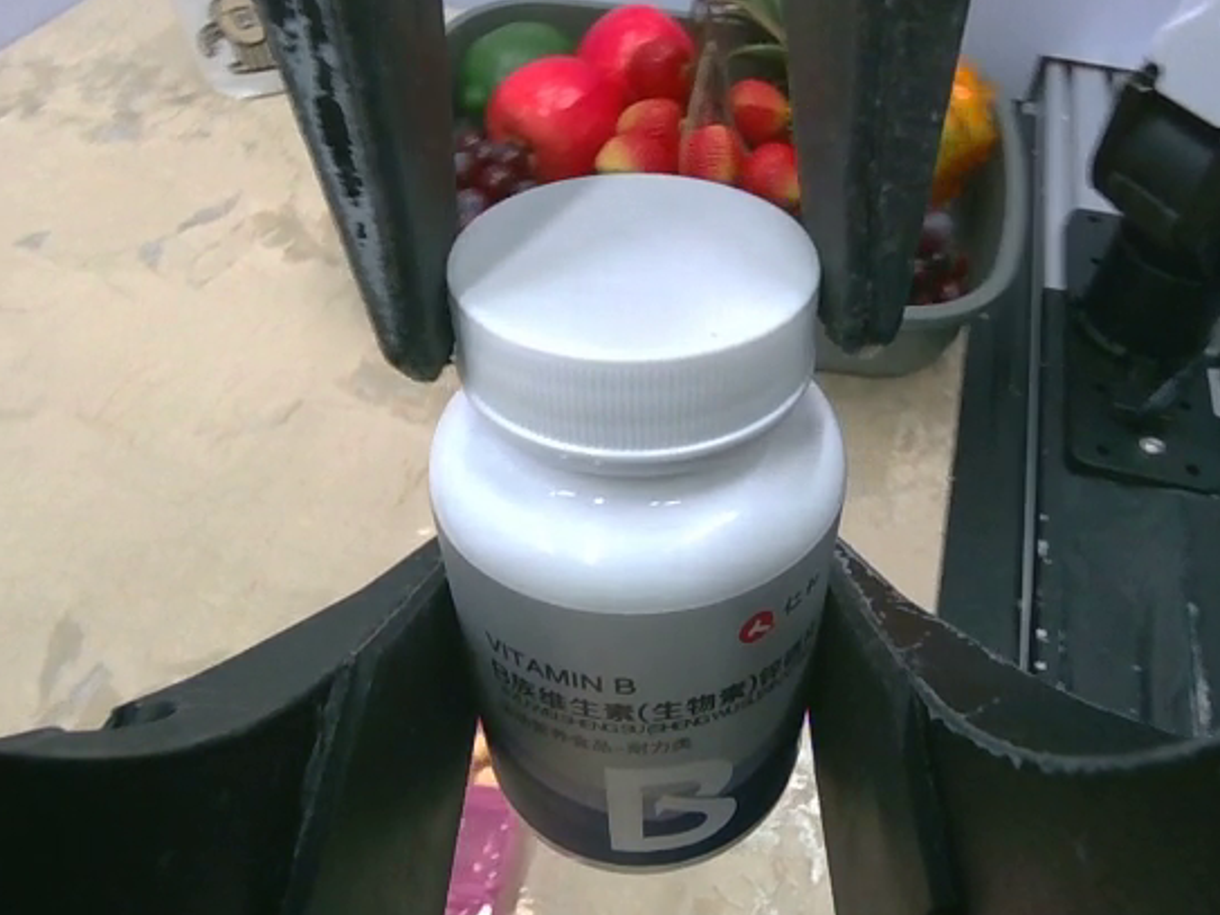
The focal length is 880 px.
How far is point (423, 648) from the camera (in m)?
0.106
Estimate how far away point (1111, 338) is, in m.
0.443
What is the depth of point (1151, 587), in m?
0.365
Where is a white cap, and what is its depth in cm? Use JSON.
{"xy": [632, 311], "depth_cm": 8.2}
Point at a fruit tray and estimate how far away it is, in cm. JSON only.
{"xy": [991, 205], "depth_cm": 45.8}
